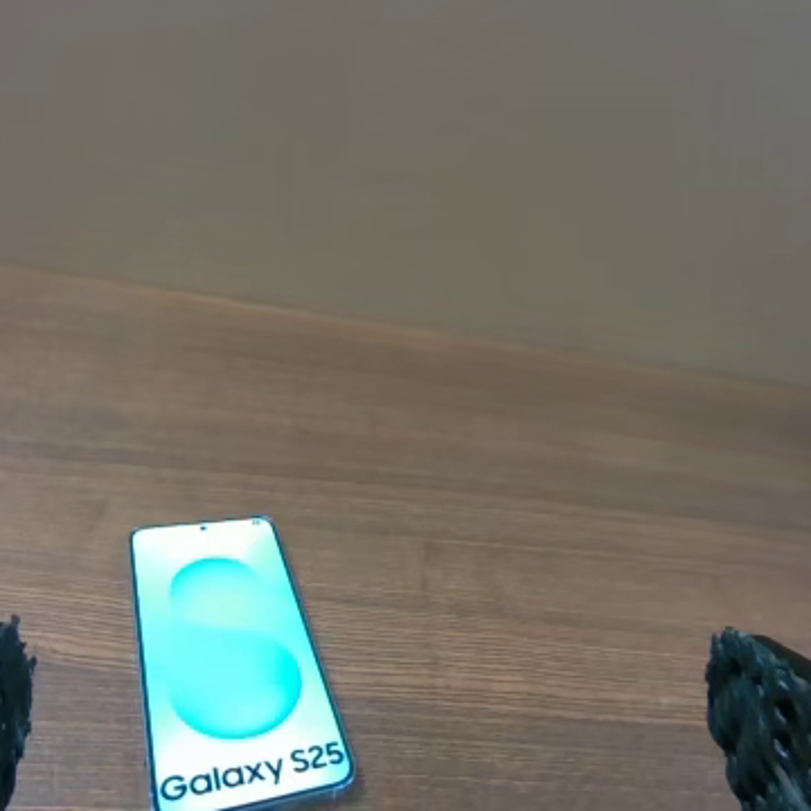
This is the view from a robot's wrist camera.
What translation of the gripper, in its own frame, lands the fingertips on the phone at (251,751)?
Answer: Left: 0.047 meters / down: 0.152 meters / forward: 0.108 meters.
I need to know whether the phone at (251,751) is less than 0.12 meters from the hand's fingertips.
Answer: No.
